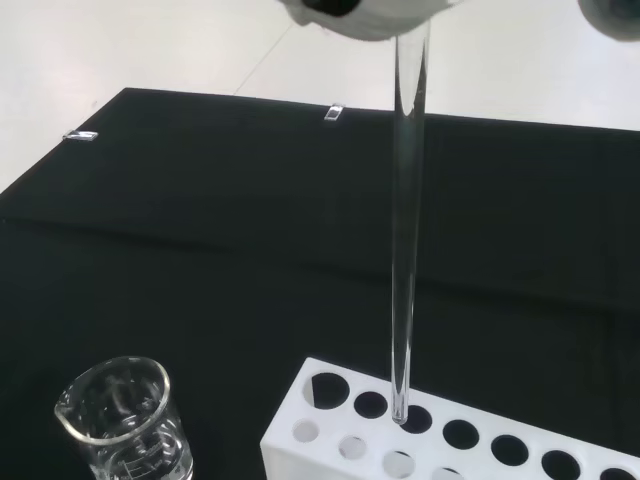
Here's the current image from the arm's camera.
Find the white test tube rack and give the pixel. (470, 446)
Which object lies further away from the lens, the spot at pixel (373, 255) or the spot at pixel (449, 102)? The spot at pixel (449, 102).
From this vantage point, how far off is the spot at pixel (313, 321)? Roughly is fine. 56 cm.
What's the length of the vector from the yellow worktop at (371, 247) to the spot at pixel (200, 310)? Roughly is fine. I'd need a view that shows the yellow worktop, and this one doesn't.
